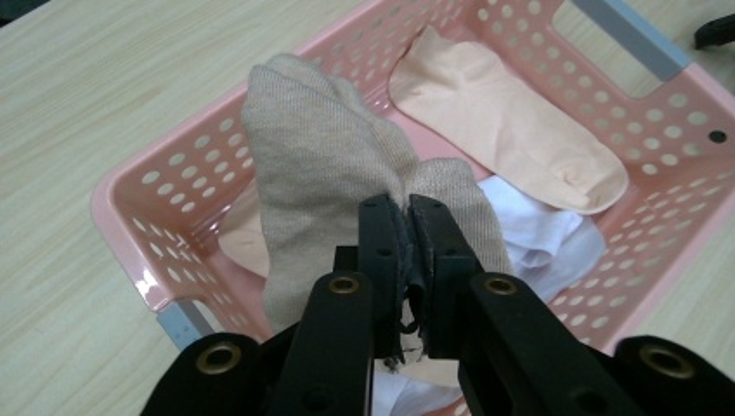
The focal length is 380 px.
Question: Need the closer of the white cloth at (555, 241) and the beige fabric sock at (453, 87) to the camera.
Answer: The closer one is the white cloth.

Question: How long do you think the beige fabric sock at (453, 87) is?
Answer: Approximately 18.1cm.

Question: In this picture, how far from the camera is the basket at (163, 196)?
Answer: Somewhere near 20.3cm.

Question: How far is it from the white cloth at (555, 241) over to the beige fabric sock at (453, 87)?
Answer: Just about 13.7cm.

